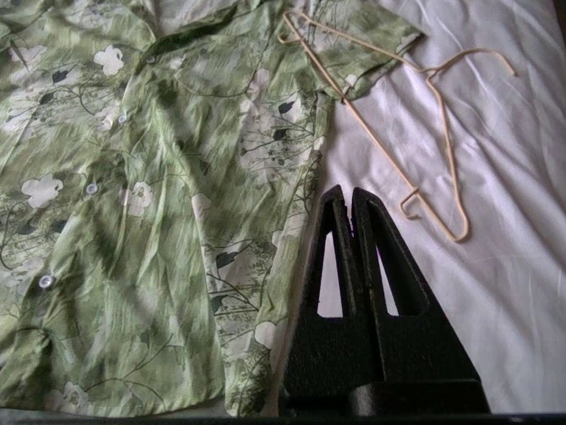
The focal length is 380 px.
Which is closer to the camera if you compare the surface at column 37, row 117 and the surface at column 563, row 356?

the surface at column 563, row 356

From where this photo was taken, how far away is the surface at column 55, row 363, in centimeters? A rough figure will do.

~36 cm

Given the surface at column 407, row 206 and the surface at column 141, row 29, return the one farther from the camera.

the surface at column 141, row 29

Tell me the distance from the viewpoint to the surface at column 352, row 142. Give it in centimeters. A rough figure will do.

~44 cm

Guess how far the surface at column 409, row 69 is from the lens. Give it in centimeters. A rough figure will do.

~48 cm

